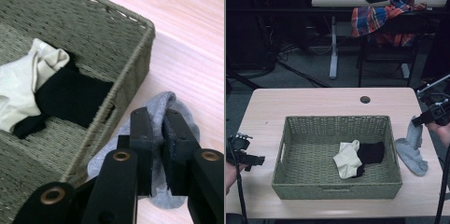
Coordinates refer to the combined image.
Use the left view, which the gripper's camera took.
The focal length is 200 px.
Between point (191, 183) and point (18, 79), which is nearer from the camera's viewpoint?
point (191, 183)

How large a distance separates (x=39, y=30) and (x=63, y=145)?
197 millimetres

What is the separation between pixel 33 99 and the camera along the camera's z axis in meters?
0.296

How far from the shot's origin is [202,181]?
6.1cm

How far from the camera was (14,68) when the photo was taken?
313 mm

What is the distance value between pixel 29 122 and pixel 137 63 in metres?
0.184

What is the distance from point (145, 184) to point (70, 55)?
0.892 ft

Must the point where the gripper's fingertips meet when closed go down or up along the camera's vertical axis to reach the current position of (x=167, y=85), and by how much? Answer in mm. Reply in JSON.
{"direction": "up", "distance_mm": 48}

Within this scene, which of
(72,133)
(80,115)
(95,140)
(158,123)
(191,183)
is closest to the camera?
(191,183)

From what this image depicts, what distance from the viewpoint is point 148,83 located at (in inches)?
12.49

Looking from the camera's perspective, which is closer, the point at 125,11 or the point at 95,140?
the point at 125,11

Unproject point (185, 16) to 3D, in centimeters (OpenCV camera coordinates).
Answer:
(12.1, -15.8, 32.1)

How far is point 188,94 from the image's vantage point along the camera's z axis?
306mm

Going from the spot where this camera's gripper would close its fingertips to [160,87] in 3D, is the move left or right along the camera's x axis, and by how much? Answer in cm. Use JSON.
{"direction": "right", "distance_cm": 5.4}

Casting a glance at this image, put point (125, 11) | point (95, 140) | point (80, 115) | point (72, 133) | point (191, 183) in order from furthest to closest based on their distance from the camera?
point (72, 133) → point (80, 115) → point (95, 140) → point (125, 11) → point (191, 183)

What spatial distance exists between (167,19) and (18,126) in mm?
285

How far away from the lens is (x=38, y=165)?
32.3cm

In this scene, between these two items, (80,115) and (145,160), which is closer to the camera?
(145,160)

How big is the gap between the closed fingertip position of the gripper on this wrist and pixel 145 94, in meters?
0.211

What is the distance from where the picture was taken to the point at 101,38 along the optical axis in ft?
1.024

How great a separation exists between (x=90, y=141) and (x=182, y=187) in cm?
13.4

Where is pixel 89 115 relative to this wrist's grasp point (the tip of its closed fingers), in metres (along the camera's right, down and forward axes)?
(-0.054, -0.002, 0.184)

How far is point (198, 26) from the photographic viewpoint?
0.316m

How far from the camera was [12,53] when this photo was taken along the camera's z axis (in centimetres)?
35.6

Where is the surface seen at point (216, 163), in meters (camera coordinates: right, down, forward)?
(0.035, 0.018, 0.065)

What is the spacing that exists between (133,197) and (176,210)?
0.915 ft

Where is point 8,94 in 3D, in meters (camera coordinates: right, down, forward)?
(-0.147, -0.025, 0.312)
